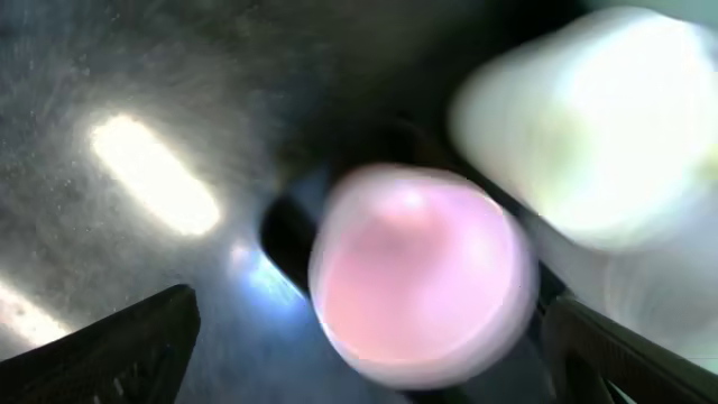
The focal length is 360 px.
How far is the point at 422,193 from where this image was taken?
0.119 metres

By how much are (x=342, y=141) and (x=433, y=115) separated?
54mm

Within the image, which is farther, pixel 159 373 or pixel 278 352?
pixel 278 352

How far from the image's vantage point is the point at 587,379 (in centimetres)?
8.1

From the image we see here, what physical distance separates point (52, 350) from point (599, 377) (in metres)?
0.105

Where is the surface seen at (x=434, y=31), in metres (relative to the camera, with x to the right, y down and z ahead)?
(0.045, -0.092, 0.195)

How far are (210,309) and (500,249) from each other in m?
0.164

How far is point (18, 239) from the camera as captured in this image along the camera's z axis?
7.28 inches

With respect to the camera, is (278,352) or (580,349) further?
(278,352)

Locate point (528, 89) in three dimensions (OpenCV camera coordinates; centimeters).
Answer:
(6.3, -4.0, 12.8)

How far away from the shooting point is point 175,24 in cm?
17.3

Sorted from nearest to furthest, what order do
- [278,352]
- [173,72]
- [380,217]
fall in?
1. [380,217]
2. [173,72]
3. [278,352]

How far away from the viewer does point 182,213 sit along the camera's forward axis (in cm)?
19.6

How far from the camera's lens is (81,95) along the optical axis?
0.572ft

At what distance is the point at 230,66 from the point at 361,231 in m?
0.119

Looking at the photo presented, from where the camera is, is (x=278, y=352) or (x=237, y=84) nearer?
(x=237, y=84)

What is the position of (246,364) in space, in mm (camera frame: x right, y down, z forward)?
(-65, 99, 223)

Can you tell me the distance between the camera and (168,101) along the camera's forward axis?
181 mm

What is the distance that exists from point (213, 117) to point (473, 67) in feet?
0.472

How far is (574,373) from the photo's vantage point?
84 millimetres

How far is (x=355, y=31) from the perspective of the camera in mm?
189

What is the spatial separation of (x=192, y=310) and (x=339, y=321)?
4.9 centimetres

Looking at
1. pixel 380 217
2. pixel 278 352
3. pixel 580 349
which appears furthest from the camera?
pixel 278 352
